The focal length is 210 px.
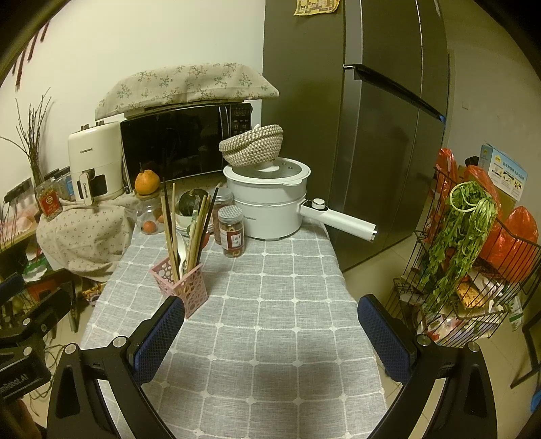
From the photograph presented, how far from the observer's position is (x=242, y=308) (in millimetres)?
391

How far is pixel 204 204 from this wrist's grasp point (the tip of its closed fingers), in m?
0.205

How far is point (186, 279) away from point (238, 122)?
1.797ft

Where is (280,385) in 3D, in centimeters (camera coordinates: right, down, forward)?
(1.3, 22.9, 26.4)

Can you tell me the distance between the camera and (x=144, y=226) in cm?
56.4

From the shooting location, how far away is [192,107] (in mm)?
523

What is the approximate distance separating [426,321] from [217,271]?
516 mm

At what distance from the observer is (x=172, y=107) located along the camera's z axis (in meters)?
0.499

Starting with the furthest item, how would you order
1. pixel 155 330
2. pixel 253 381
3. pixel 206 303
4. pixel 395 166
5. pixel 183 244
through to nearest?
pixel 395 166, pixel 206 303, pixel 183 244, pixel 253 381, pixel 155 330

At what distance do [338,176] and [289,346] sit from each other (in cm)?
50.6

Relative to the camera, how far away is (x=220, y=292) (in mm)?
422

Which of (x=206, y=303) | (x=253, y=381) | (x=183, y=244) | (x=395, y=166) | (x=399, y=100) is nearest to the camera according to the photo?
(x=253, y=381)

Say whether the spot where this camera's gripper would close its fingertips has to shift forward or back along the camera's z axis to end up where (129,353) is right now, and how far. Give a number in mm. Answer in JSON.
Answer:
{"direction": "back", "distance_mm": 72}

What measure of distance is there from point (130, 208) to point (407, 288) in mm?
933

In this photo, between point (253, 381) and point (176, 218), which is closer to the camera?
point (253, 381)

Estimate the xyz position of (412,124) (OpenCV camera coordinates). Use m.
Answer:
(0.554, -0.447, 0.591)

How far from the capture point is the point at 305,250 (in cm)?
53.7

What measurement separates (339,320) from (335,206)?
40.3cm

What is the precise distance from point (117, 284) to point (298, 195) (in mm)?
509

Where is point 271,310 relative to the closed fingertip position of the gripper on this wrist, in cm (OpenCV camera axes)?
(-0.3, 10.6, 25.9)

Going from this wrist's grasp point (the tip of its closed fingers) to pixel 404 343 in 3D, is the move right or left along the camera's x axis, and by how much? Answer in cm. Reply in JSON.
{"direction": "right", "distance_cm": 4.9}

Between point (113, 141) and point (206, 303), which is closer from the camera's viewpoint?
point (206, 303)

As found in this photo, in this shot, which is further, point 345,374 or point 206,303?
point 206,303

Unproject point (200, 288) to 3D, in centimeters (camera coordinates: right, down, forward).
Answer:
(-13.6, 9.8, 37.4)

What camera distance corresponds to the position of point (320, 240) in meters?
0.570

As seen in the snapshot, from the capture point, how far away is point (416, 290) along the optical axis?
45.7 centimetres

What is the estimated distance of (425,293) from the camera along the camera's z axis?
40.3 centimetres
